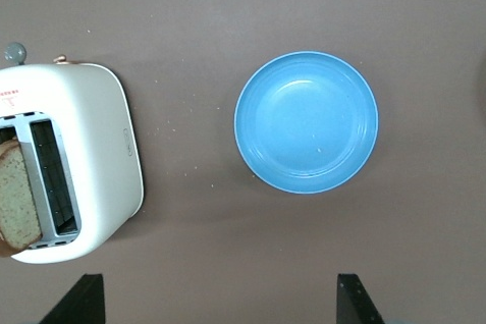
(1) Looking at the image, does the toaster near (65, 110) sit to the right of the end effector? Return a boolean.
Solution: false
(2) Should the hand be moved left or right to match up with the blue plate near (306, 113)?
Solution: right
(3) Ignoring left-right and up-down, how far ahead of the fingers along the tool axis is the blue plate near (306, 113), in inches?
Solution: 15.9 inches
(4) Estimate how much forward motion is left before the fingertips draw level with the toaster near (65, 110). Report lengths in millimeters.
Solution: 261 millimeters
